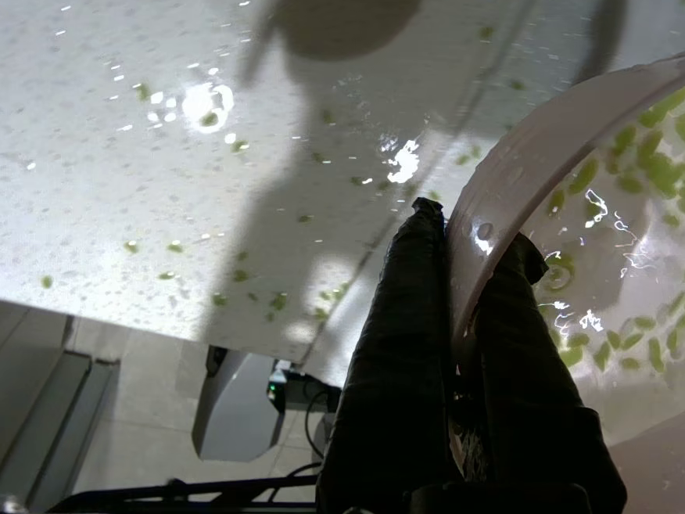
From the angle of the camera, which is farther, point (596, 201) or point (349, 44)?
point (349, 44)

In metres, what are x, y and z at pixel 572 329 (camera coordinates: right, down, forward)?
(0.081, 0.026, 0.170)

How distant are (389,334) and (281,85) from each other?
0.783ft

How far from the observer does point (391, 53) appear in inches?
11.96

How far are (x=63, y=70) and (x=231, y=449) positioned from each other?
1.090 m

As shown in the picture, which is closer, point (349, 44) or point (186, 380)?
point (349, 44)

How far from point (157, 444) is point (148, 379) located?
231 mm

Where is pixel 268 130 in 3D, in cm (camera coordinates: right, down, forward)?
(-4.3, -7.6, 31.0)

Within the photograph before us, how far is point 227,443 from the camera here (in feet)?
3.948

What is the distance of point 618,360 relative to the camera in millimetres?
169

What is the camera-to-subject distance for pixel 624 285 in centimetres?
16.4

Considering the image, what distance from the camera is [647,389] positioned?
16.6cm

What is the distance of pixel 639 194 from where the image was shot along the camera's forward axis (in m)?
0.153

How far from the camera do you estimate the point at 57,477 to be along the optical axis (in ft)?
3.442

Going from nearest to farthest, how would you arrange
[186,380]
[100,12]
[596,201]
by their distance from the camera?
[596,201] → [100,12] → [186,380]

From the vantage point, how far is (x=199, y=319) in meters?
0.354

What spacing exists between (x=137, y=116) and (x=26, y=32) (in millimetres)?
59

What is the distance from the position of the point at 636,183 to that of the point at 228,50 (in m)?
0.225

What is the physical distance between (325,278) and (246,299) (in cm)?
5.6

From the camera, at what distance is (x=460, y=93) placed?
321mm

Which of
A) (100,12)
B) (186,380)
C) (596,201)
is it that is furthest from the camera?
(186,380)

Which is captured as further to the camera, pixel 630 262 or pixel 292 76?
pixel 292 76

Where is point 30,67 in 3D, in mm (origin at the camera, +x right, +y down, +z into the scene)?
(-155, -95, 271)
